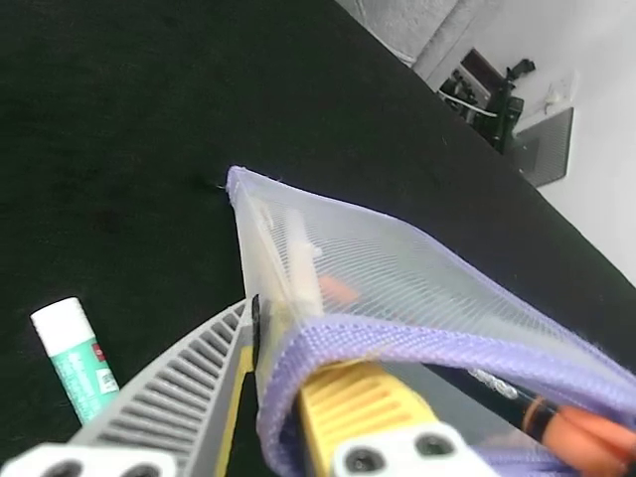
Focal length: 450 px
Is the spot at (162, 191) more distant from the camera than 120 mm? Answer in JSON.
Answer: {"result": true}
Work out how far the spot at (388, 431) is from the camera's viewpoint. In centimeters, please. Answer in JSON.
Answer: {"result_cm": 8.0}
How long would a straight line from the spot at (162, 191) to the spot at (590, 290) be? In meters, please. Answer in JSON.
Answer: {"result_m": 0.425}
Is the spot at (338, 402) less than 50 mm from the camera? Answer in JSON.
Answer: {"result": false}
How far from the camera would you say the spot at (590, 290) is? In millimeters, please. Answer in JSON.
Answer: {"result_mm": 458}
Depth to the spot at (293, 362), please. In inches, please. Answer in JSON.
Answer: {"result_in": 4.0}
